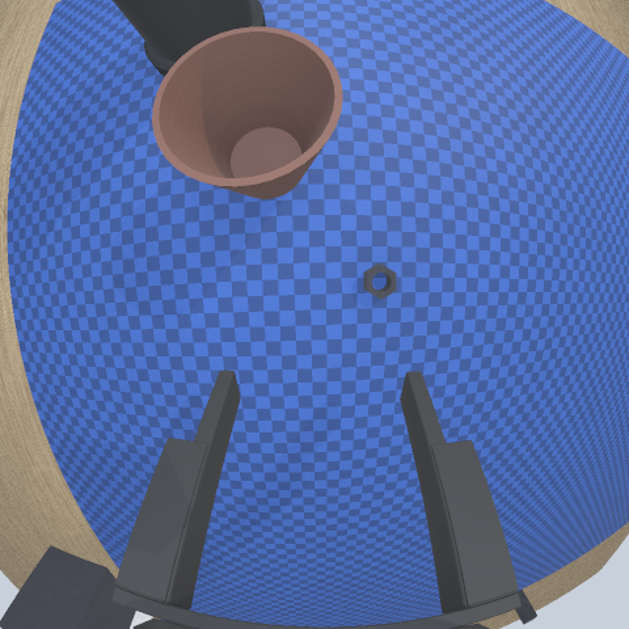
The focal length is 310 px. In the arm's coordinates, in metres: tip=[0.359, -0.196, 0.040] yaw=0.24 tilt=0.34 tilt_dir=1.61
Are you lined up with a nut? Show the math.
Nut: at (388, 285)
Going straight down, the gripper lands at: (315, 357)
Offset right in the image ≈ 0.046 m
Offset up in the image ≈ 0.048 m
Image right, in the arm's axes = (cos(yaw), sin(yaw)) = (cos(0.24), sin(0.24)) = (0.971, 0.238)
Image up, in the arm's axes = (-sin(yaw), cos(yaw)) = (-0.238, 0.971)
Move = offset right × image right + offset up × image up = 0.046 × (0.971, 0.238) + 0.048 × (-0.238, 0.971) = (0.033, 0.058) m
Target = tip + move = (0.359, -0.196) + (0.033, 0.058) = (0.392, -0.138) m
Distance to move = √(0.033² + 0.058²) = 0.067 m
Lined up (within 0.02 m)? 0.067 ≥ 0.02, so no
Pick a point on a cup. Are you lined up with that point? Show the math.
Cup: at (248, 110)
Going straight down, the gripper lands at: (315, 357)
Offset right in the image ≈ -0.040 m
Offset up in the image ≈ 0.154 m
Image right, in the arm's axes = (cos(yaw), sin(yaw)) = (cos(0.24), sin(0.24)) = (0.971, 0.238)
Image up, in the arm's axes = (-sin(yaw), cos(yaw)) = (-0.238, 0.971)
Move = offset right × image right + offset up × image up = -0.040 × (0.971, 0.238) + 0.154 × (-0.238, 0.971) = (-0.075, 0.140) m
Target = tip + move = (0.359, -0.196) + (-0.075, 0.140) = (0.284, -0.056) m
Distance to move = √((-0.075)² + 0.140²) = 0.159 m
Lined up (within 0.02 m)? 0.159 ≥ 0.02, so no
